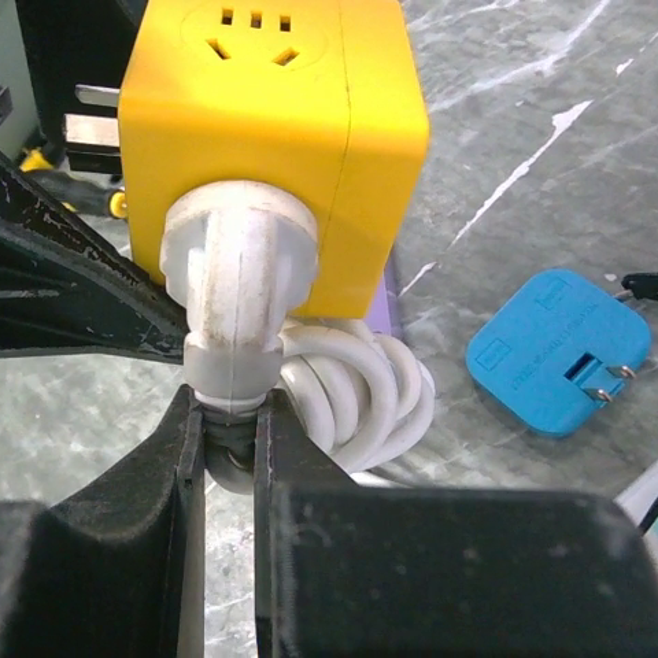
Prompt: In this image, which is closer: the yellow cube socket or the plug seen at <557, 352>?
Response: yellow cube socket

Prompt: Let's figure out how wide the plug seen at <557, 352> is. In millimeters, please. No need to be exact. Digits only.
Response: 59

